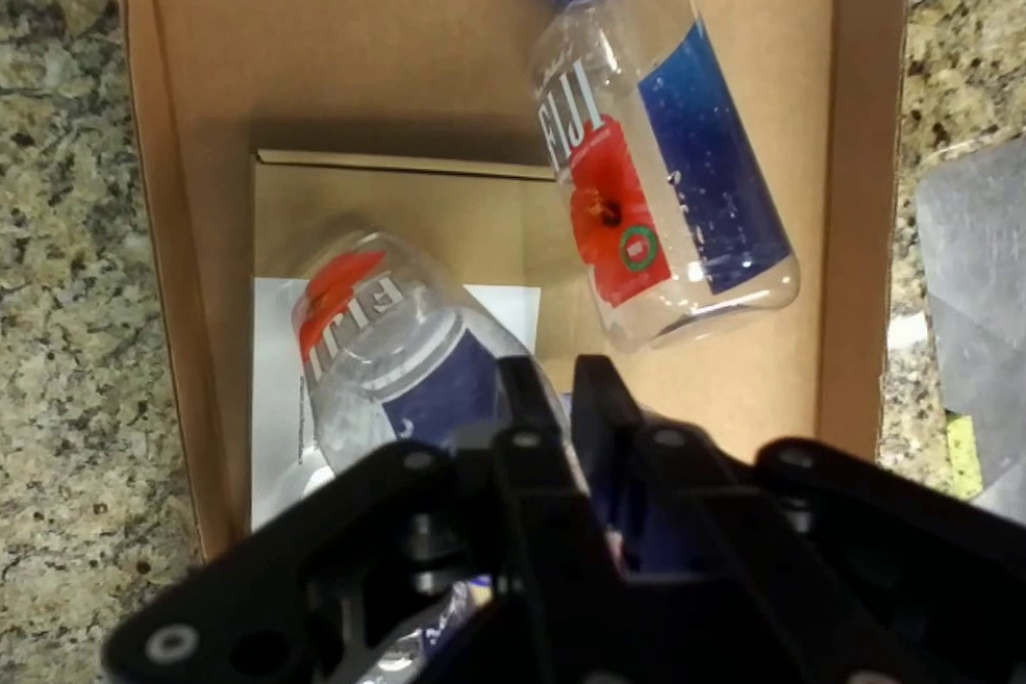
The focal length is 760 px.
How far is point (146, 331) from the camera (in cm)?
35.0
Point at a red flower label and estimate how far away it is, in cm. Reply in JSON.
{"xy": [616, 237], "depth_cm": 27.8}
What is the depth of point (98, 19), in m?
0.319
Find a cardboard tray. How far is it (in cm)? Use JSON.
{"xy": [343, 58], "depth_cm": 33.4}
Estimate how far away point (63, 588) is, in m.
0.371
